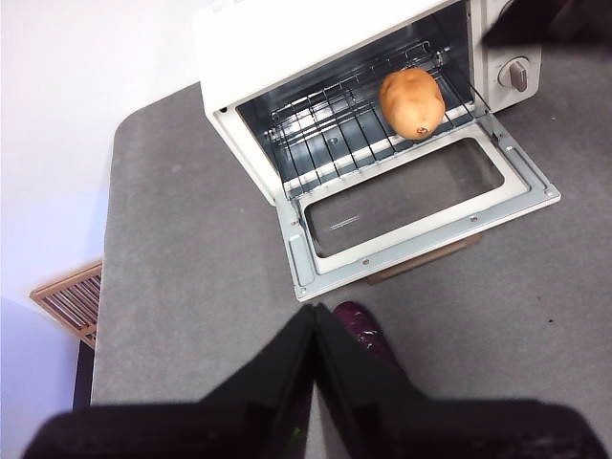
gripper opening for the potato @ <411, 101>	6.8 centimeters
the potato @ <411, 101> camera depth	48.1 centimeters
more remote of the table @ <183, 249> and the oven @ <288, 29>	the table
